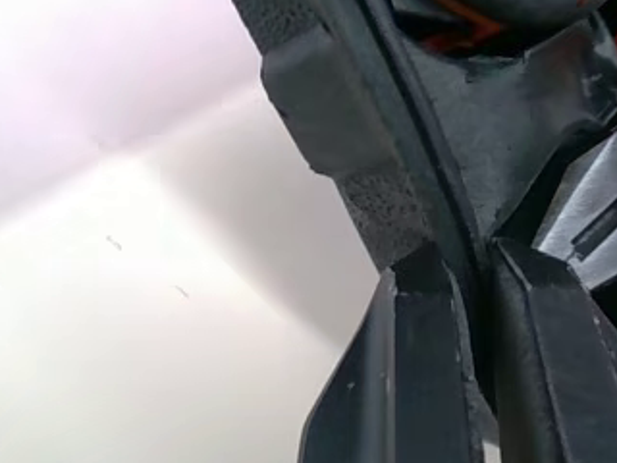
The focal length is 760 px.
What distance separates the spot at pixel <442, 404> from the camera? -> Roughly 2.6 in.
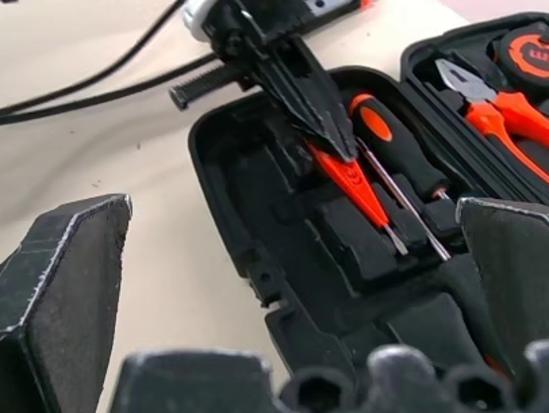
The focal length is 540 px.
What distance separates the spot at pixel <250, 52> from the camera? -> Roughly 11.0 in.
